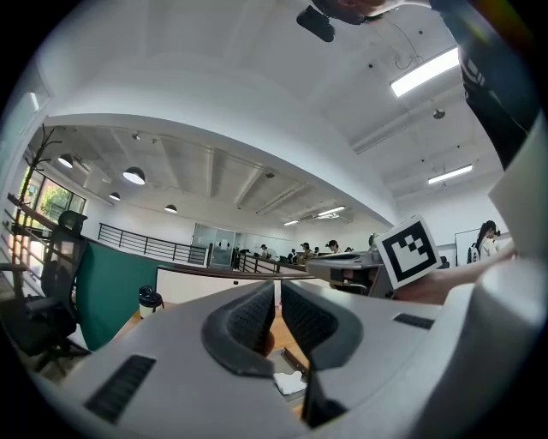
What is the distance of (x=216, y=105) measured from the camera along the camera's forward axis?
1.045m

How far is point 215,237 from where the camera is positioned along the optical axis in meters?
5.591

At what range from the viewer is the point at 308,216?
17.187 feet

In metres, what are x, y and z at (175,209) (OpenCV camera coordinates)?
(-3.942, -0.373, 4.410)

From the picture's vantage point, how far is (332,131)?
204.7 centimetres

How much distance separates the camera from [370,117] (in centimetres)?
169.9

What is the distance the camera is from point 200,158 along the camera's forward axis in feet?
11.011

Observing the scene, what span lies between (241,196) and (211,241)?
8.097 ft

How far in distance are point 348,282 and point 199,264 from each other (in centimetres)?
632.5

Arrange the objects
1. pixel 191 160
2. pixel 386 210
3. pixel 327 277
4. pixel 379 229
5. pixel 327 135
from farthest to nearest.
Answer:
pixel 379 229 > pixel 191 160 > pixel 386 210 > pixel 327 135 > pixel 327 277

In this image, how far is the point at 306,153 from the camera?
1.518 meters

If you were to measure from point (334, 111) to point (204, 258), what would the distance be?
6.289 m

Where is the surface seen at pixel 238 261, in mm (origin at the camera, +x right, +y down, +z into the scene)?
(-1600, 1848, 5402)

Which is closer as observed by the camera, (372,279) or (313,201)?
(372,279)

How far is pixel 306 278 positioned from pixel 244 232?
5.210 metres

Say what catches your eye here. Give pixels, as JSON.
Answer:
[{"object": "white wad", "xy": [289, 382]}]

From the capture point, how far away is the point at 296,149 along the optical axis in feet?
4.733

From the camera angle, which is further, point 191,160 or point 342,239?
point 342,239
